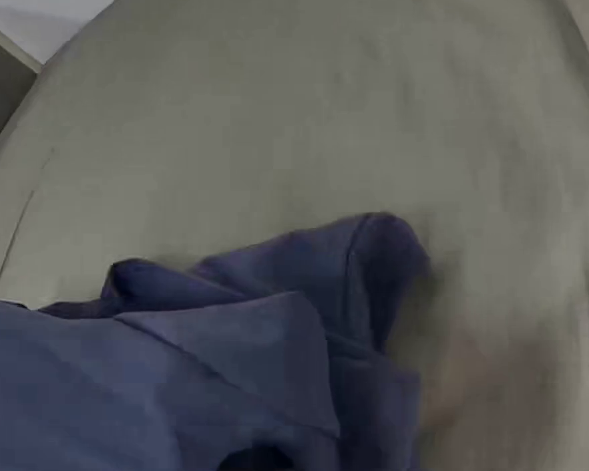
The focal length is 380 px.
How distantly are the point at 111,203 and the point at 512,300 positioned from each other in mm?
248

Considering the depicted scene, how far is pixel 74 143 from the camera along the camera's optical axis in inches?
13.95

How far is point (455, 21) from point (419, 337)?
180mm

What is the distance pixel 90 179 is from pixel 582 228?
0.327m

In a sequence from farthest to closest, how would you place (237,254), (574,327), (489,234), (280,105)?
(280,105) > (237,254) > (489,234) > (574,327)

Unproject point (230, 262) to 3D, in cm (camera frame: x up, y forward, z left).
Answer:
(-1.1, 15.8, 2.7)

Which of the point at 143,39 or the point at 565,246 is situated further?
the point at 143,39

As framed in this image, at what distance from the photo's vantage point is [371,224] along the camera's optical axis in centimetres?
13.9

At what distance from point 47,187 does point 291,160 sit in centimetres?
29.7

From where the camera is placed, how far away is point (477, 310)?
0.374 ft

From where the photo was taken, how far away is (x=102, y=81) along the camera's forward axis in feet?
1.379

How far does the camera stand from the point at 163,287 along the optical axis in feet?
0.549

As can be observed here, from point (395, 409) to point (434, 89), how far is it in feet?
0.468

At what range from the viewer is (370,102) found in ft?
0.595

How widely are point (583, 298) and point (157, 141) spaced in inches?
10.33

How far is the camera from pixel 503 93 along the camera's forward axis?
5.92 inches

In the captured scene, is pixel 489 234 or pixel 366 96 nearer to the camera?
pixel 489 234

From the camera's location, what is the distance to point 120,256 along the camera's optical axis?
21.3cm

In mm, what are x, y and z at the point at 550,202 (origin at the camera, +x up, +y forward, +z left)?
(15, 119, -93)

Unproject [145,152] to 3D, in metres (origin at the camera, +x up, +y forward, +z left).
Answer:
(0.063, 0.259, 0.106)

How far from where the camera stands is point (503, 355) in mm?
103

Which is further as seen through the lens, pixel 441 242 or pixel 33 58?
pixel 33 58

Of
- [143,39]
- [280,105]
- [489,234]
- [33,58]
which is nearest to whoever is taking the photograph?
[489,234]
